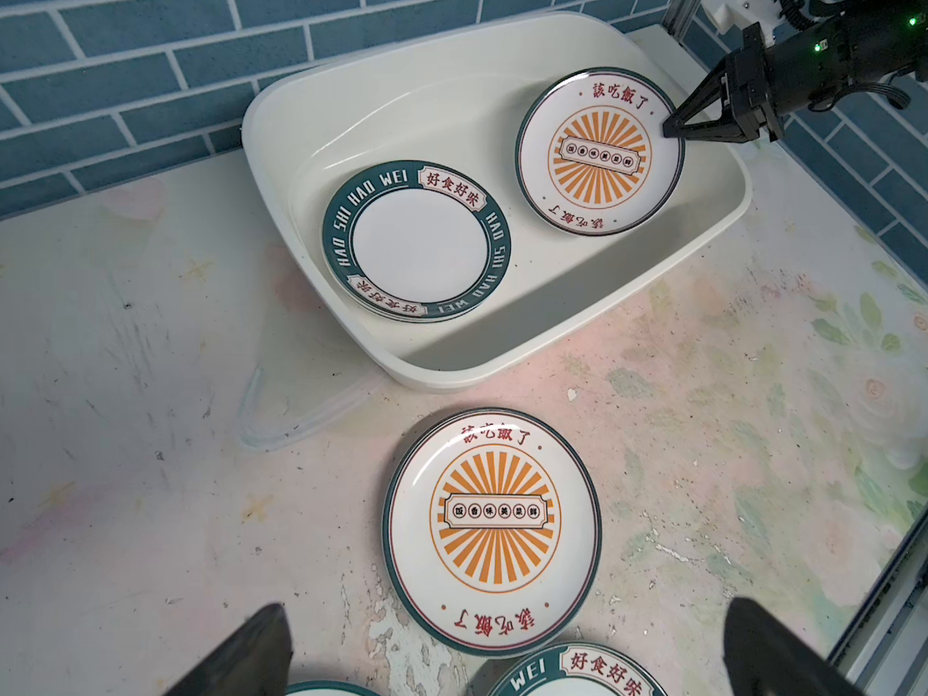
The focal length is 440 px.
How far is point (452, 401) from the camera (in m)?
0.408
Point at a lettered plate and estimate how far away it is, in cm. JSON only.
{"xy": [598, 163], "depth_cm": 49.3}
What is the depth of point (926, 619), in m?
0.425
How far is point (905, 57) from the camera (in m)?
0.336
